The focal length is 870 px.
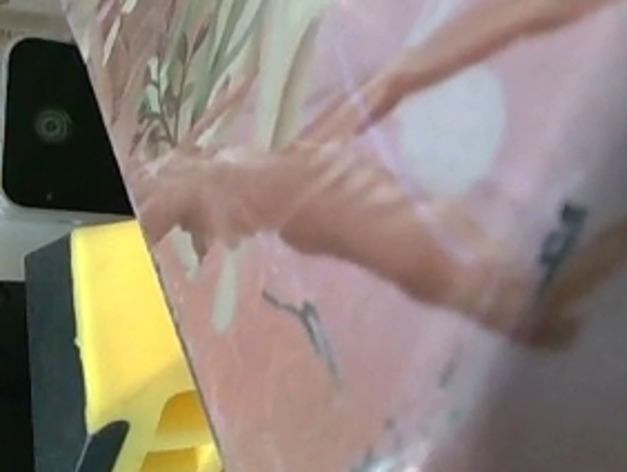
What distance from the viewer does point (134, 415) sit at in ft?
0.43

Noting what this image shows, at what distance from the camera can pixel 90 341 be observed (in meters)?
0.14

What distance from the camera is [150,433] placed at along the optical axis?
5.36 inches

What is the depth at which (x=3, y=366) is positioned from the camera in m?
0.18

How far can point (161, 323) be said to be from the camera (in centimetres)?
13.3

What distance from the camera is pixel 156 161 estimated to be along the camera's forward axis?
0.10m

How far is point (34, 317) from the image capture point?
164mm

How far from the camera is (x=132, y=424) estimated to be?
13.3 cm

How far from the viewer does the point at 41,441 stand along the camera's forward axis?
0.15 meters
